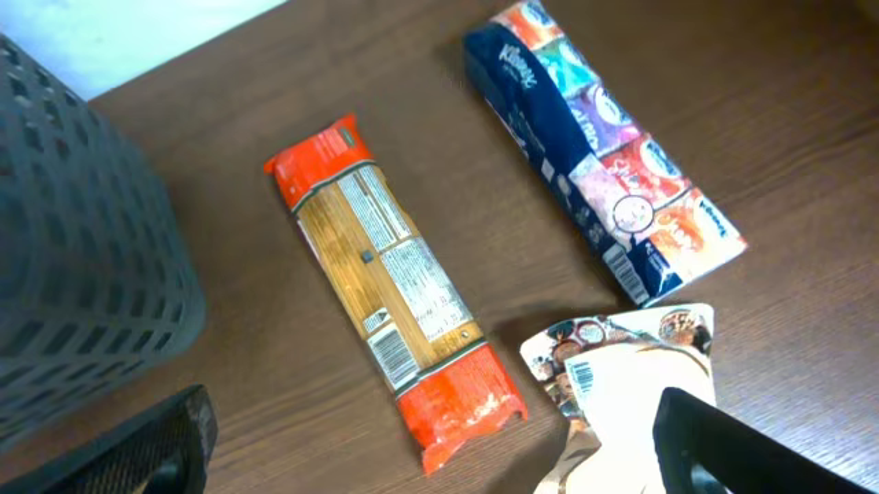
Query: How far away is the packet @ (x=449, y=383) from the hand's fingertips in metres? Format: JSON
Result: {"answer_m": 0.238}
